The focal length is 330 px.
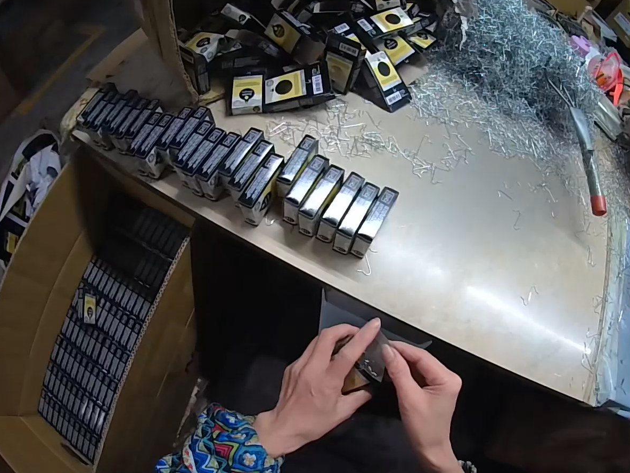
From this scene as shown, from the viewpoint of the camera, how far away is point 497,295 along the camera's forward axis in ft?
1.25

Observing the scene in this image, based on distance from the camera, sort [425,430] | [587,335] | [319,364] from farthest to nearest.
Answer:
[587,335], [319,364], [425,430]

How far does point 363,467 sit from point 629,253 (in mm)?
667

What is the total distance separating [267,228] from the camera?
1.307 ft

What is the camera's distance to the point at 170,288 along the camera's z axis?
16.73 inches

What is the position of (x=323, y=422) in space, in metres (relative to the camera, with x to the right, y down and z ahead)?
(0.002, 0.186, 0.292)

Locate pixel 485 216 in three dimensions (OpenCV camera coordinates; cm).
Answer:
(24.4, -3.2, 42.8)

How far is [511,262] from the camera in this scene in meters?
0.40

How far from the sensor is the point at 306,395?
0.961ft

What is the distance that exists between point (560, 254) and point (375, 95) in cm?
39.0

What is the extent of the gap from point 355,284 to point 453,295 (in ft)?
0.41

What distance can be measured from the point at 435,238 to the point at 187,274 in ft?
1.20

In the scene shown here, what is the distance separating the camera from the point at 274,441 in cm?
28.6

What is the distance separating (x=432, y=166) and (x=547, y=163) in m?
0.25

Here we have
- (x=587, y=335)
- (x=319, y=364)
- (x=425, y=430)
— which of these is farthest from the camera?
(x=587, y=335)

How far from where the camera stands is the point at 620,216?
1.474ft

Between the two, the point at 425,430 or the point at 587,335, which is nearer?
the point at 425,430

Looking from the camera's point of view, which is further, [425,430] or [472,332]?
[472,332]

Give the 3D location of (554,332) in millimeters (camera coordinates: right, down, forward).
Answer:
(338, 135, 361)

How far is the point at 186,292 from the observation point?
0.49 meters

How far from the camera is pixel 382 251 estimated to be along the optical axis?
397 mm

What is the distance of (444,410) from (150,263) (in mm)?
622

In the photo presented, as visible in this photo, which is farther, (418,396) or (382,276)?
(382,276)
